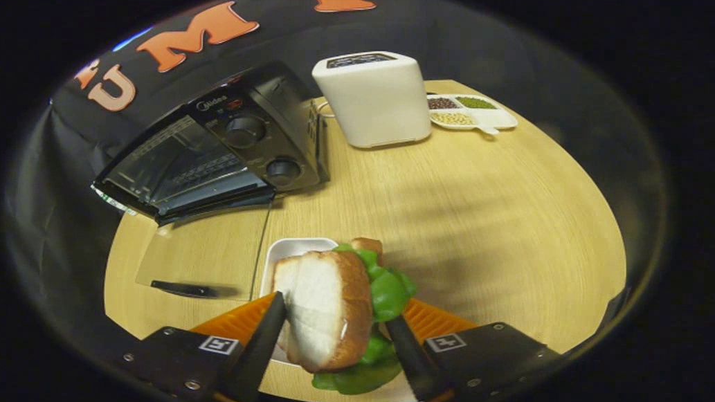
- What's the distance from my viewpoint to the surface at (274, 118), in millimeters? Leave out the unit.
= 169
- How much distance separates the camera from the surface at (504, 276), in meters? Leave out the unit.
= 0.161
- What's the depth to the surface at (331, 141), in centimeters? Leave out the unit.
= 33.2
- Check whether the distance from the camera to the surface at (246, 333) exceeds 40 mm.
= Yes.
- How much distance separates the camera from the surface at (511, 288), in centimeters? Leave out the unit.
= 15.3
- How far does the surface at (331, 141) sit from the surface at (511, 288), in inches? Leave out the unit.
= 12.4
